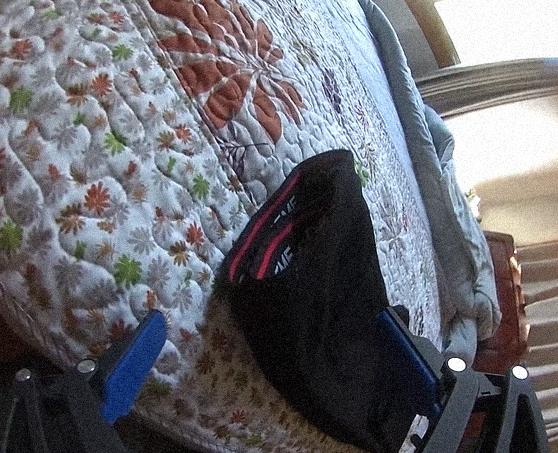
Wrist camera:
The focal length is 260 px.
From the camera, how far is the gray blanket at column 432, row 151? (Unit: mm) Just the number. 948
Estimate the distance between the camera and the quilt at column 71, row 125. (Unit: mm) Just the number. 86
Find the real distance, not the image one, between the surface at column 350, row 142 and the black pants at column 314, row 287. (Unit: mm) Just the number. 296
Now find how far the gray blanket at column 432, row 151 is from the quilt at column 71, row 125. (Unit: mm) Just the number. 1181
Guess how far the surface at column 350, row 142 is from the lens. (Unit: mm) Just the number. 374
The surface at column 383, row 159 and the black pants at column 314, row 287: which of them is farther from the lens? surface at column 383, row 159
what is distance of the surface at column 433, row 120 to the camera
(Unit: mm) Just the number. 1161
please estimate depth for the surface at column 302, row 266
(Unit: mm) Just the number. 129
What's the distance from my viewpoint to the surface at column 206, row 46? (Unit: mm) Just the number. 157
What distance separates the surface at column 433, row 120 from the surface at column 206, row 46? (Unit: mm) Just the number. 1422
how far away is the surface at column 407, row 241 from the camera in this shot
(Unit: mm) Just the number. 551
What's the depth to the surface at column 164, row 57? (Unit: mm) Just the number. 132
